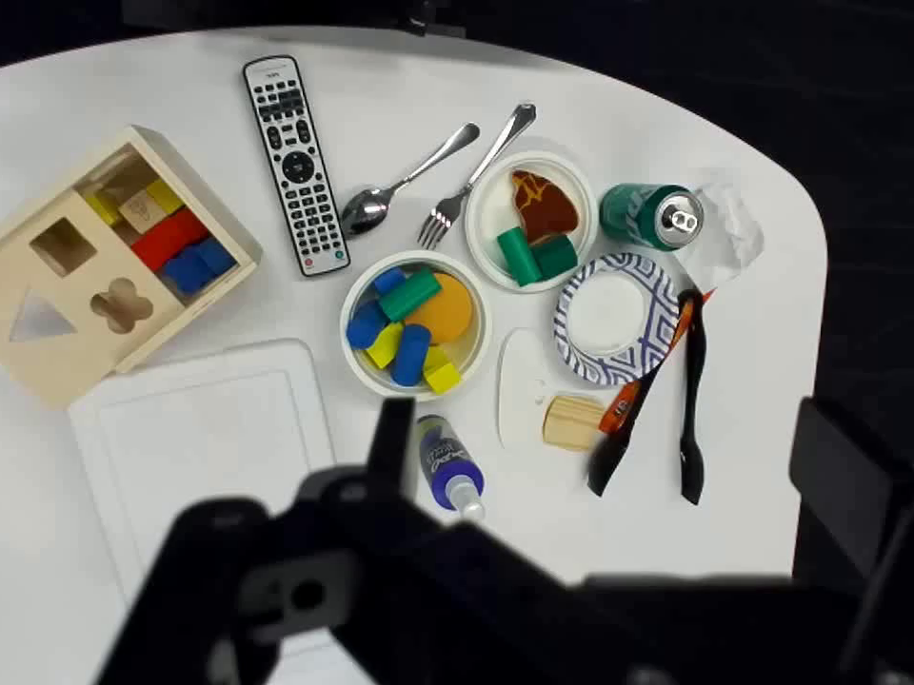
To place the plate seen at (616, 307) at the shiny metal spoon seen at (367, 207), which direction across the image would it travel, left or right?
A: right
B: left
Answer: B: left
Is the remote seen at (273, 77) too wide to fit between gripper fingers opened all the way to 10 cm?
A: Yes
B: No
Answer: B: No
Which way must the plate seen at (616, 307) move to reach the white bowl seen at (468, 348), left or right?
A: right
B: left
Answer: B: left
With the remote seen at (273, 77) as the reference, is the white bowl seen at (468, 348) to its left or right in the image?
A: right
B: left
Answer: A: right
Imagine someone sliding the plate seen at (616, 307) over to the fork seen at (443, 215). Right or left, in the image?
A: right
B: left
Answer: B: left
